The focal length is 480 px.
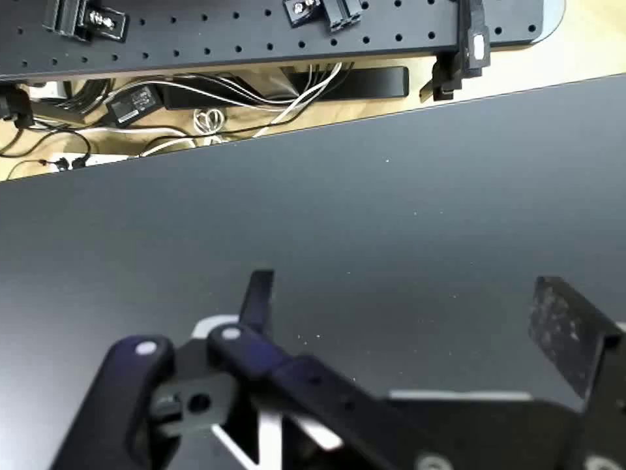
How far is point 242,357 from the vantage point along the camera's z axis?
10.6cm

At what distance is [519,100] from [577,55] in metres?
0.996

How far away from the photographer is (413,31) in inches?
17.34

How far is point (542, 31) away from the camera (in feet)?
1.426

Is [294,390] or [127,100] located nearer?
[294,390]

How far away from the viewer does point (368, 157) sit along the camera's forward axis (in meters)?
0.464

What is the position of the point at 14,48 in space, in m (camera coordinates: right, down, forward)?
(-0.287, -0.179, 0.464)

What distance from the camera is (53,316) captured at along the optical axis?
0.513 m

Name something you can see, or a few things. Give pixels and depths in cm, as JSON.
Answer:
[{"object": "black perforated board", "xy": [209, 32], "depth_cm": 45.1}]

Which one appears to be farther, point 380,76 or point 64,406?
point 380,76

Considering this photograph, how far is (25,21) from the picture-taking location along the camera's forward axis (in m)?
0.459

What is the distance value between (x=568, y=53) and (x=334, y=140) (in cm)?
107.9

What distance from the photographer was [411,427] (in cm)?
7.6

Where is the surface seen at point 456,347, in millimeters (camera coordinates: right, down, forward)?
(147, 116, 490)

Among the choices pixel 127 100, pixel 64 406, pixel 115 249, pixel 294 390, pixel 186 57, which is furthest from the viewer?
pixel 127 100

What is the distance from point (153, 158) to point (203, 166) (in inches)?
1.97

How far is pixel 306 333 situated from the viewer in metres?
0.497

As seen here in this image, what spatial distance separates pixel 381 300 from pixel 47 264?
1.148 ft
